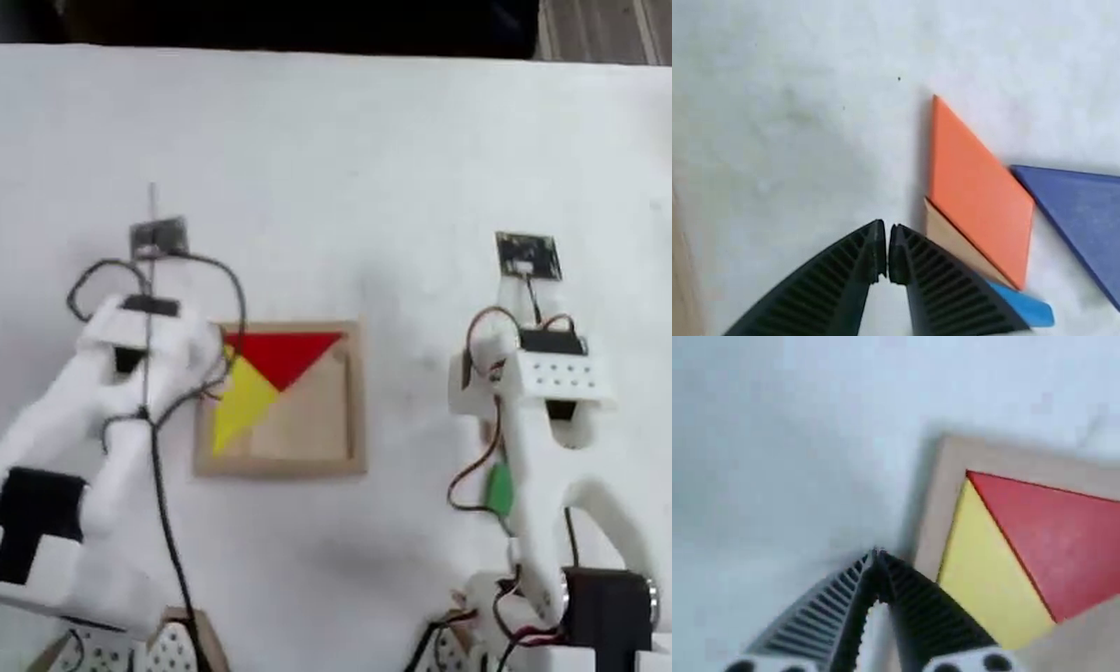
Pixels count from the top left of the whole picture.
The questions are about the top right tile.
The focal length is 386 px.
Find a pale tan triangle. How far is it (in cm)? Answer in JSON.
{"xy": [956, 236], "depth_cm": 13.3}
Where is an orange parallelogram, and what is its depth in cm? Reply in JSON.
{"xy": [975, 181], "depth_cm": 12.7}
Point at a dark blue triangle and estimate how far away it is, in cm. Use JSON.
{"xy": [1092, 219], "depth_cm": 12.9}
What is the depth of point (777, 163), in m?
0.14
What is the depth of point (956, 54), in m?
0.12
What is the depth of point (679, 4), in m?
0.12
